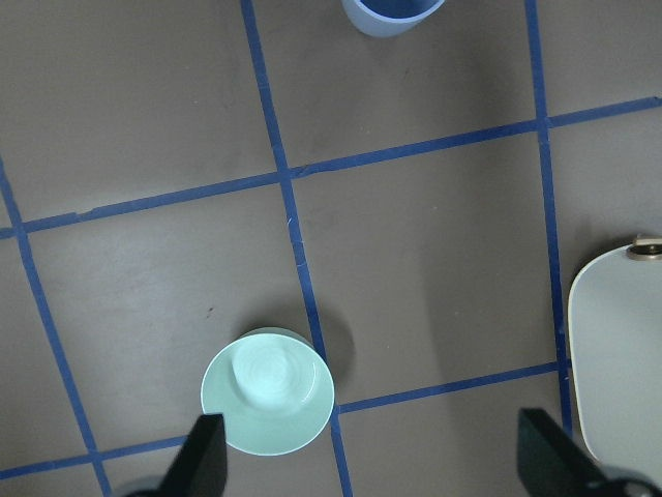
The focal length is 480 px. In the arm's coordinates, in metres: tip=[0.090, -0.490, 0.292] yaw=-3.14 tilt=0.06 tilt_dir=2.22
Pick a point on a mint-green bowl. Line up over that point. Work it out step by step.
Mint-green bowl: at (270, 383)
Spot straight below the gripper: (336, 262)
Gap right in the picture ≈ -0.066 m
Gap up in the picture ≈ -0.120 m
Picture right, in the arm's axes = (cos(yaw), sin(yaw)) = (cos(-3.14), sin(-3.14)) = (-1.000, -0.002)
Picture up, in the arm's axes = (-sin(yaw), cos(yaw)) = (0.002, -1.000)
Move = gap right × picture right + gap up × picture up = -0.066 × (-1.000, -0.002) + (-0.120) × (0.002, -1.000) = (0.066, 0.120) m
Target = tip + move = (0.090, -0.490) + (0.066, 0.120) = (0.156, -0.370) m
Length of the move = √(0.066² + 0.120²) = 0.137 m
Lined up before moving (within 0.02 m)? 0.137 ≥ 0.02, so no
